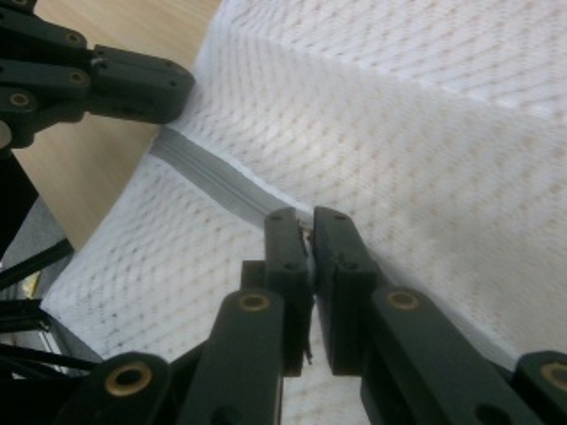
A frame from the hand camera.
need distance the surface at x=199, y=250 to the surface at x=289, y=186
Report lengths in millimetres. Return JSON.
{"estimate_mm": 47}

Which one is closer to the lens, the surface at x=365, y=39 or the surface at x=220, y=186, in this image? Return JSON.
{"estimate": "surface at x=365, y=39"}

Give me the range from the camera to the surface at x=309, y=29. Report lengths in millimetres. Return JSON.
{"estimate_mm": 148}

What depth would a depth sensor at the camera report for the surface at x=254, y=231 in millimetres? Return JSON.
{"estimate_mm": 141}

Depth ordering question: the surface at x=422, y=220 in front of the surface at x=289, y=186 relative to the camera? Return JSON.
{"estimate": true}

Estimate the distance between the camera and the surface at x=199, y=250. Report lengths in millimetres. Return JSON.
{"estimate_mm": 157}

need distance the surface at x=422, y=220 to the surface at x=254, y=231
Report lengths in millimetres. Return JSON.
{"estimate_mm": 58}

